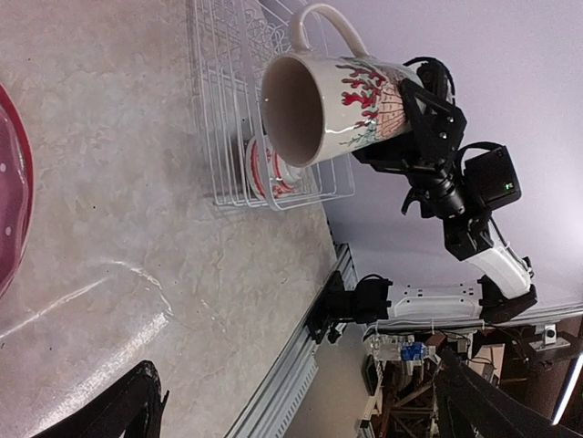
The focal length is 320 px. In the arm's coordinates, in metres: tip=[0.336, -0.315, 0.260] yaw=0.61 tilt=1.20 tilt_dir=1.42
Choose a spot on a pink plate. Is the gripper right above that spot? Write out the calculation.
Pink plate: at (15, 242)
Spot straight below the gripper: (44, 322)
Offset right in the image ≈ -0.047 m
Offset up in the image ≈ 0.056 m
Image right, in the arm's axes = (cos(yaw), sin(yaw)) = (cos(0.61), sin(0.61)) = (0.820, 0.573)
Image up, in the arm's axes = (-sin(yaw), cos(yaw)) = (-0.573, 0.820)
Move = offset right * image right + offset up * image up = -0.047 * (0.820, 0.573) + 0.056 * (-0.573, 0.820) = (-0.071, 0.019) m
New position = tip + move = (0.336, -0.315) + (-0.071, 0.019) = (0.265, -0.296) m
Length of the move = sqrt((-0.071)^2 + 0.019^2) = 0.073 m
Lined up (within 0.02 m)? 0.073 >= 0.02, so no
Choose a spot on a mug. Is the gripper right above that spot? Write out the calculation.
Mug: at (326, 107)
Spot straight below the gripper: (44, 322)
Offset right in the image ≈ 0.083 m
Offset up in the image ≈ 0.158 m
Image right, in the arm's axes = (cos(yaw), sin(yaw)) = (cos(0.61), sin(0.61)) = (0.820, 0.573)
Image up, in the arm's axes = (-sin(yaw), cos(yaw)) = (-0.573, 0.820)
Move = offset right * image right + offset up * image up = 0.083 * (0.820, 0.573) + 0.158 * (-0.573, 0.820) = (-0.022, 0.177) m
New position = tip + move = (0.336, -0.315) + (-0.022, 0.177) = (0.314, -0.138) m
Length of the move = sqrt((-0.022)^2 + 0.177^2) = 0.178 m
Lined up (within 0.02 m)? 0.178 >= 0.02, so no
